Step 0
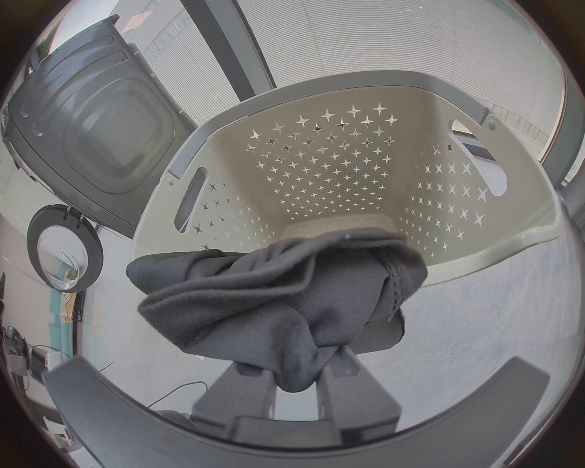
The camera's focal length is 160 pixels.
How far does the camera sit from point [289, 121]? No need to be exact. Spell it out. Twenty centimetres.
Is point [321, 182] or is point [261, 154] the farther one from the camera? Point [321, 182].
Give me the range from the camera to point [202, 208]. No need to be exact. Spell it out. Twenty-one centimetres.
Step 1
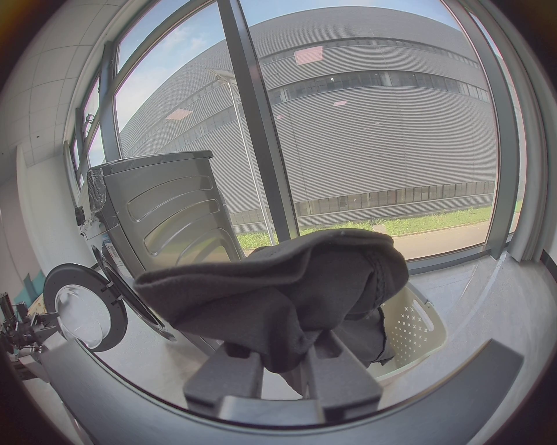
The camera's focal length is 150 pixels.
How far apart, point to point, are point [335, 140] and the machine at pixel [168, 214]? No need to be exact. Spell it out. Sixty-three centimetres.
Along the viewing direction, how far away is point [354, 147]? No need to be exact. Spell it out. Fifty-four centimetres.
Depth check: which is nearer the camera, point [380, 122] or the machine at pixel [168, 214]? The machine at pixel [168, 214].
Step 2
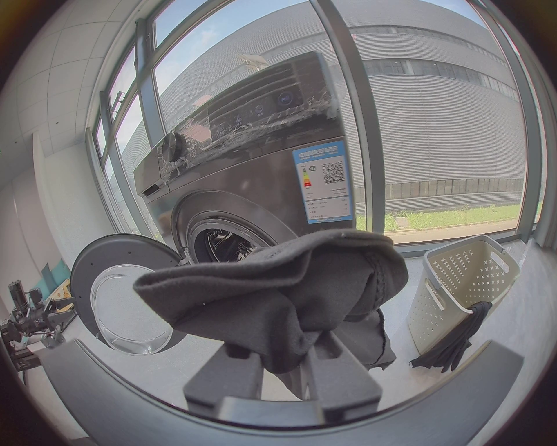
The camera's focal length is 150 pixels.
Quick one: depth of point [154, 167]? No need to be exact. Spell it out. Twenty-nine centimetres.
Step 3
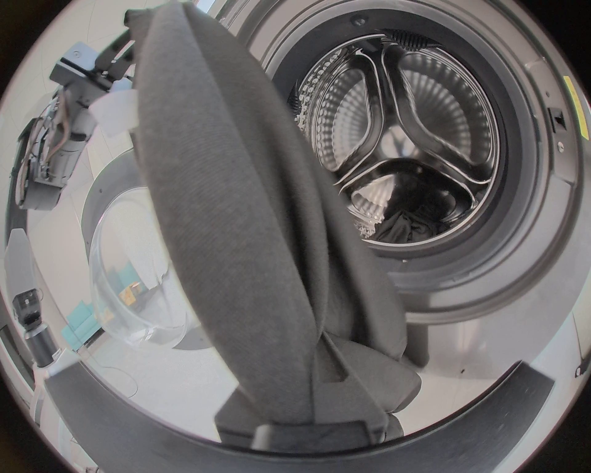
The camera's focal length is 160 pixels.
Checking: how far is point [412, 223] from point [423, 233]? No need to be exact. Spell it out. Four centimetres.
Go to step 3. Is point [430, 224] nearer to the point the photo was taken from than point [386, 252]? Nope.
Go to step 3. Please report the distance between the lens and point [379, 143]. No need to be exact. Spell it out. Thirty-two centimetres.
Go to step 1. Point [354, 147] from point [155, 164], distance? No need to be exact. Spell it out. Sixty-seven centimetres.
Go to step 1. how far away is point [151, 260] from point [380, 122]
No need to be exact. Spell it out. Eighty-six centimetres.
